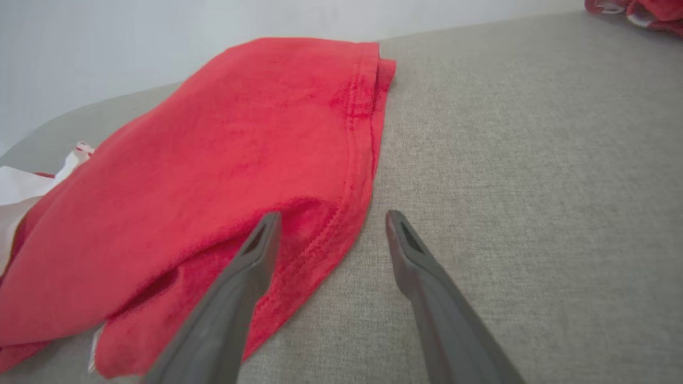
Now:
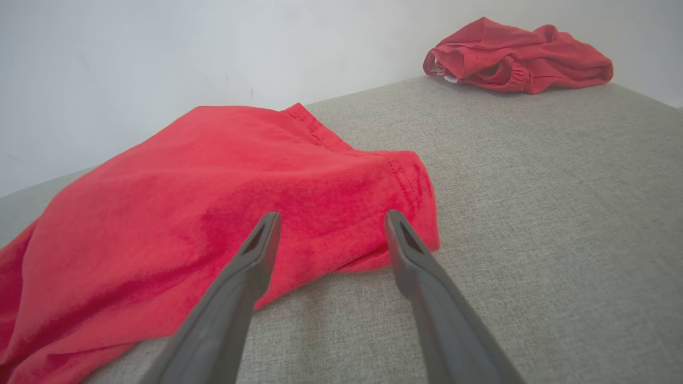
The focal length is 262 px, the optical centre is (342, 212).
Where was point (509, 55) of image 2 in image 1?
out of view
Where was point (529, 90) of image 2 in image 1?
out of view
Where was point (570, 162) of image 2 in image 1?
out of view
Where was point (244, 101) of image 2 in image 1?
[328, 27]
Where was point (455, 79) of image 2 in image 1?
[647, 21]
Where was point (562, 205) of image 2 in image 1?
out of view
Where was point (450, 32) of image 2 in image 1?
out of view
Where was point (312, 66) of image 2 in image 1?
out of view
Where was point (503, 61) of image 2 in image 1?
out of view
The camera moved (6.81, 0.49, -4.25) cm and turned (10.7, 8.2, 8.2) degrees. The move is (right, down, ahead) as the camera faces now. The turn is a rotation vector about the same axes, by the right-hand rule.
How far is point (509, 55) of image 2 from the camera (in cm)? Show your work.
Same point in image 1: out of view, so can't triangulate
Depth: about 25.2 cm
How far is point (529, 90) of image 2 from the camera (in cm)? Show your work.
Same point in image 1: out of view, so can't triangulate
Depth: about 25.9 cm
